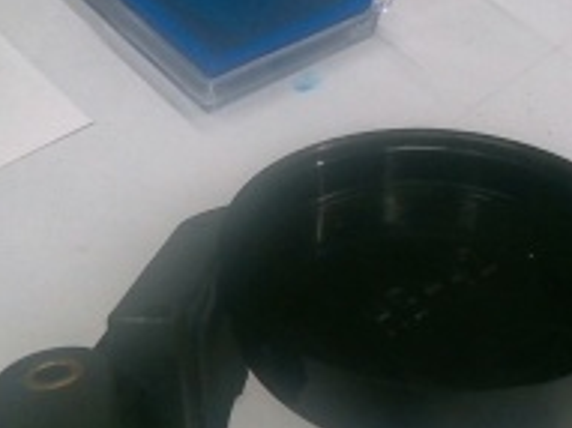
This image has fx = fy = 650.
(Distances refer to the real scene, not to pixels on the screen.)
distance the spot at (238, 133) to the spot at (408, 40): 9.4 cm
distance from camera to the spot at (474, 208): 12.6 cm
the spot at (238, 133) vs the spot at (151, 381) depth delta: 14.7 cm
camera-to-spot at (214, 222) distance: 10.3 cm
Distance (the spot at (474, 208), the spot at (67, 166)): 12.7 cm
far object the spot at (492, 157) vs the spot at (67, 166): The spot at (67, 166)
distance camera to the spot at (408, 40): 26.9 cm
